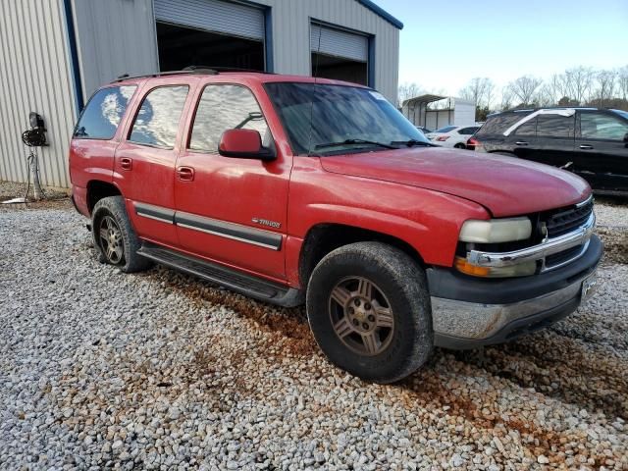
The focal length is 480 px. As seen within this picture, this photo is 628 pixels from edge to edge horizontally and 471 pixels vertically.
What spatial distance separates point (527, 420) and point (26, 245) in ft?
20.0

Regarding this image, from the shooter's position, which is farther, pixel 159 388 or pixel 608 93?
pixel 608 93

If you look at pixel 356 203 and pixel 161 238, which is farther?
pixel 161 238

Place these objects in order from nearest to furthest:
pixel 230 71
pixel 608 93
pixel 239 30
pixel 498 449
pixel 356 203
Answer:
pixel 498 449
pixel 356 203
pixel 230 71
pixel 239 30
pixel 608 93

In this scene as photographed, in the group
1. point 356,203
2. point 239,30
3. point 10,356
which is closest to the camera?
point 356,203

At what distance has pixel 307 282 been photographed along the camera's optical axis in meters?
3.19

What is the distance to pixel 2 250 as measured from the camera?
19.6ft

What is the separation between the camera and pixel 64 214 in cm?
820

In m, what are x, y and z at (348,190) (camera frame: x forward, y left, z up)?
(2.79, -0.20, 0.26)

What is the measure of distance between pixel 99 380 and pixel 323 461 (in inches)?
60.2

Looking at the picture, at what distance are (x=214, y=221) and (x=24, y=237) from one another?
172 inches

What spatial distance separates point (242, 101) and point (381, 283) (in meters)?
1.78

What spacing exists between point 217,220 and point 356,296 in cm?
134

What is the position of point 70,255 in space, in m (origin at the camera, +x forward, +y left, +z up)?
(5.67, 2.87, -0.24)

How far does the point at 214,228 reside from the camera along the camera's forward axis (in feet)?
12.0

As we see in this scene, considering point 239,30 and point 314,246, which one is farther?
point 239,30

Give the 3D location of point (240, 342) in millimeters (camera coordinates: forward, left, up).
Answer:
(3439, 522, -768)

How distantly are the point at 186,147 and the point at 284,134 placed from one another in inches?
39.4

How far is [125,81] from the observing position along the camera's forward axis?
482 cm

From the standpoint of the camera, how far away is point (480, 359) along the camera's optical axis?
315 centimetres

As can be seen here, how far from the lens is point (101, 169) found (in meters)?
4.70

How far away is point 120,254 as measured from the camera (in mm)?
4930

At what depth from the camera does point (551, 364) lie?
10.1 feet
